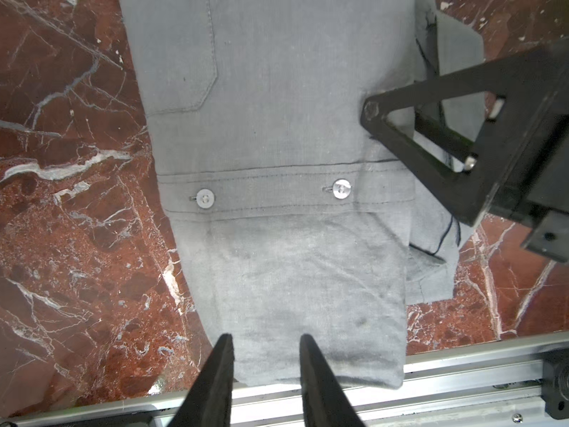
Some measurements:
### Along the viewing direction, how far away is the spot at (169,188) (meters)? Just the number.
0.174

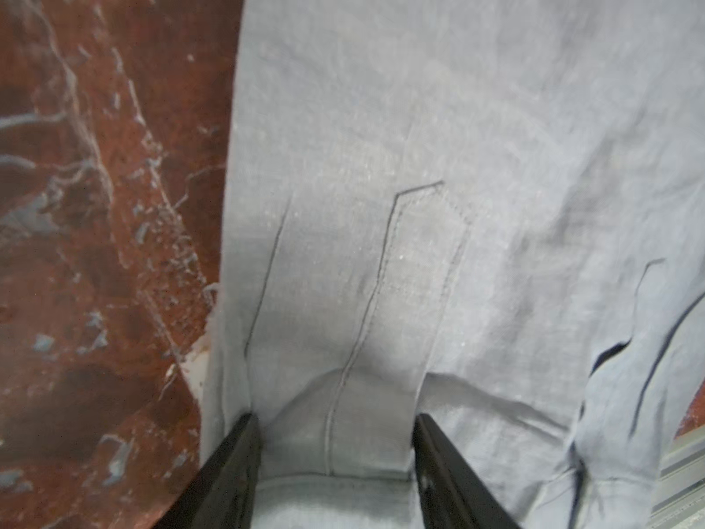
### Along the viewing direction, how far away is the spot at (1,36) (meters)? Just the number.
0.058

